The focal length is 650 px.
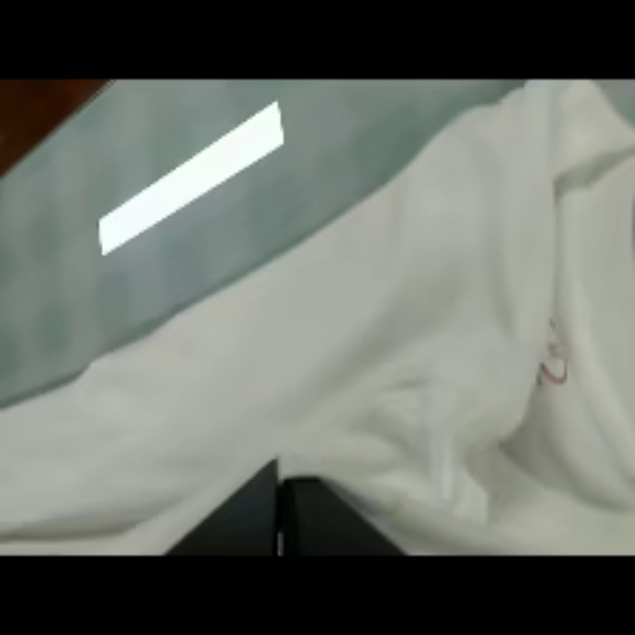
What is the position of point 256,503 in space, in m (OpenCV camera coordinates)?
(-0.005, 0.037, 0.159)

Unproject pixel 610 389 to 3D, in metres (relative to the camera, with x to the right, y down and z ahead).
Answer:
(0.132, 0.014, 0.256)

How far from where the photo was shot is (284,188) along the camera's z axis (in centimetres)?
36.9

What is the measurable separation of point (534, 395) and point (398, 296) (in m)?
0.08

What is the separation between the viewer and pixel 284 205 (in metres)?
0.37

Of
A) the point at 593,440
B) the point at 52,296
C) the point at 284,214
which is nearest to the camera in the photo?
the point at 593,440

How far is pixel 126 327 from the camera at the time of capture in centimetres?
45.6

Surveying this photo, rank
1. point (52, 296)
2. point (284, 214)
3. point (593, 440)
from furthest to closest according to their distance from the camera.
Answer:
point (52, 296), point (284, 214), point (593, 440)

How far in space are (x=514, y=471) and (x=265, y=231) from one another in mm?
191

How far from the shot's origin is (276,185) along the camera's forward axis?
14.70 inches

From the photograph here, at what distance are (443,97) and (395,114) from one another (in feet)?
0.08

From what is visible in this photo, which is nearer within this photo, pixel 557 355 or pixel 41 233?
pixel 557 355

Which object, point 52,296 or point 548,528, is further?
point 52,296

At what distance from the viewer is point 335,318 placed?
34.4 centimetres

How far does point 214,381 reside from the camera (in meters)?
0.39

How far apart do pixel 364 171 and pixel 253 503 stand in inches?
8.96

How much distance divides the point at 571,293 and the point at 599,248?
0.02 meters

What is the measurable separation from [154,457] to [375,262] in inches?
7.44

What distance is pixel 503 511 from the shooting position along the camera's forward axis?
27.5cm

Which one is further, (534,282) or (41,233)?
(41,233)

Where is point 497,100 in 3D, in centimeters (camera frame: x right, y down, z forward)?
(10.2, -11.6, 29.9)

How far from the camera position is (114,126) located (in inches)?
18.52

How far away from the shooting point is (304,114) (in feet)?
1.19
